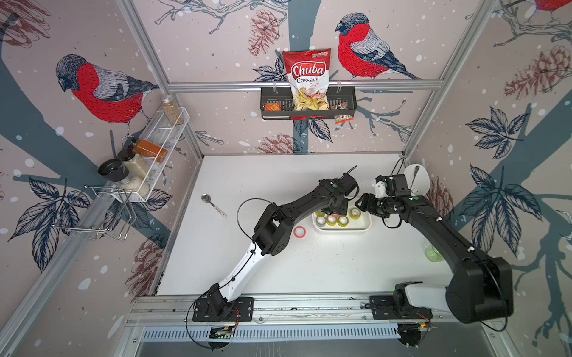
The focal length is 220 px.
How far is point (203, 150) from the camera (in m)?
1.249
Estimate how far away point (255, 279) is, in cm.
81.0
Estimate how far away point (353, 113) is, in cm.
92.5
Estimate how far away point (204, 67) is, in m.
0.903
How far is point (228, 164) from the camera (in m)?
1.210
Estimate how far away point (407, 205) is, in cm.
59.3
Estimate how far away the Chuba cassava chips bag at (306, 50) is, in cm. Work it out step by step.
Edge pixels: (282, 52), (329, 48)
Real size ≈ 17.9 cm
Size in the image = √((329 − 282)² + (52 − 48)²) = 47 px
Depth = focal length × real size / size in the image = 220 × 17.9 / 47 = 83.8 cm
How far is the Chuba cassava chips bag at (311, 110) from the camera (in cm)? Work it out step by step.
Edge pixels: (293, 111), (329, 108)
Real size ≈ 14.5 cm
Size in the image = √((329 − 293)² + (111 − 108)²) = 36 px
Depth = focal length × real size / size in the image = 220 × 14.5 / 36 = 88.6 cm
